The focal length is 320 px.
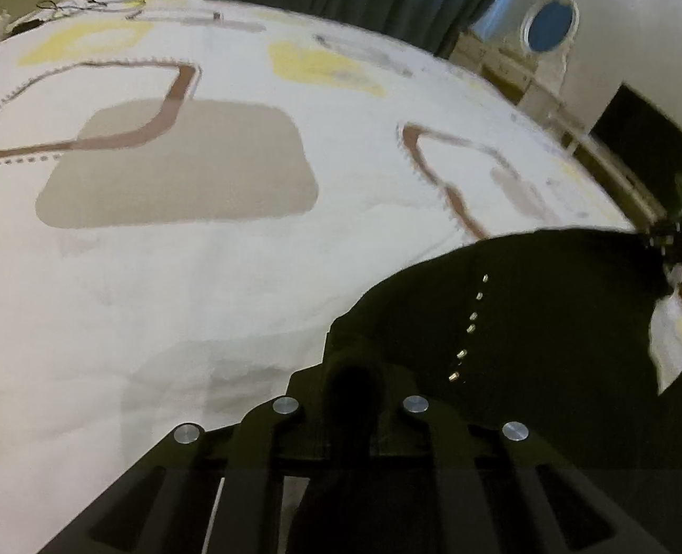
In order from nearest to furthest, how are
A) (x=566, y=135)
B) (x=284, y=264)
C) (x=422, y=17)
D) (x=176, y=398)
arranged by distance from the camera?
(x=176, y=398) < (x=284, y=264) < (x=566, y=135) < (x=422, y=17)

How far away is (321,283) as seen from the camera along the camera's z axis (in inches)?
6.48

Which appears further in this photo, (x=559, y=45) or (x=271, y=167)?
(x=559, y=45)

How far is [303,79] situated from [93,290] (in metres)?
0.363

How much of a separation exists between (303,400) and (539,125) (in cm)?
259.4

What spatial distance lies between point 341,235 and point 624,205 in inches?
85.30

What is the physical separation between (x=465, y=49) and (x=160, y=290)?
3223 mm

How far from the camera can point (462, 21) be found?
223.6 cm

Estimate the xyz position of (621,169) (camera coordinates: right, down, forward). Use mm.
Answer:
(1793, -657, 1383)

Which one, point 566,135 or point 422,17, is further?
point 422,17

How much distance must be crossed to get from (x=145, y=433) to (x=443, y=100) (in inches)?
27.09

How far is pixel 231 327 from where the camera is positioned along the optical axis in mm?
132

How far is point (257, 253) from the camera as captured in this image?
162 mm

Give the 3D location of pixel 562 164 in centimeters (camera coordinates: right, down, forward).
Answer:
(63.8, -31.7, 72.8)

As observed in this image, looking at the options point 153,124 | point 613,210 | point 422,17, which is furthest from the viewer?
point 422,17

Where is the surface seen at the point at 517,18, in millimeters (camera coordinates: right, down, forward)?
(1710, -2485, 1999)

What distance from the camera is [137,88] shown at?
22.7cm

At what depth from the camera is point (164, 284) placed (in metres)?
0.131

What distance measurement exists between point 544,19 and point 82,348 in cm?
345.7

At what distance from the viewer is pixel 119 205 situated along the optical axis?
5.75 inches

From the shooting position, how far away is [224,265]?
0.494ft

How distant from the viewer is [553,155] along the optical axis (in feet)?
2.447
